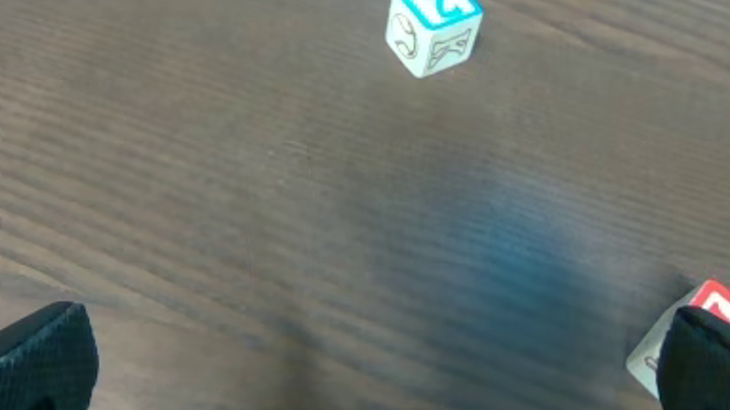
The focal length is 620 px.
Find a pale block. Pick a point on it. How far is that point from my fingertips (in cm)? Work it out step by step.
Where the fingertips would meet: at (366, 338), depth ≈ 9.5 cm
Pale block: at (433, 6), depth ≈ 26.1 cm
Ahead = object depth − fingertip depth = 26.1 − 9.5 = 16.6 cm
Right of the fingertips ≈ 2.7 cm
Down from the fingertips ≈ -8.1 cm
Total distance = √(ahead² + right² + down²) = √(16.6² + 2.7² + (-8.1)²) = 18.7 cm
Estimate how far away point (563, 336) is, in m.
0.21
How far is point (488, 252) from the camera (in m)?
0.23
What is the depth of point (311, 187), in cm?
23.9
